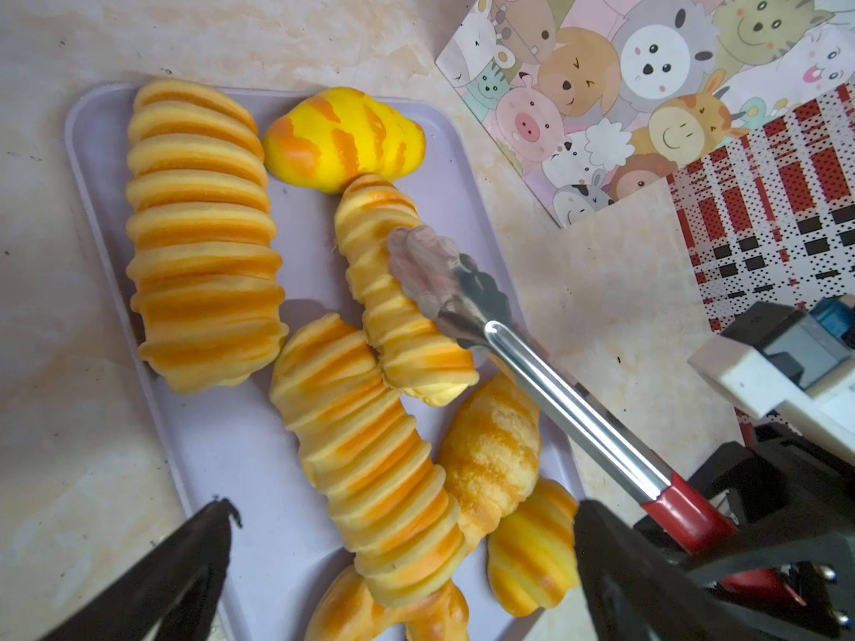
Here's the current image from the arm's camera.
Vertical direction in the photo, the lavender tray near 226,444 to the ridged long roll near 398,343: up.
To place the lavender tray near 226,444 at the ridged long roll near 398,343, the robot would have to move it horizontally to the right in the image.
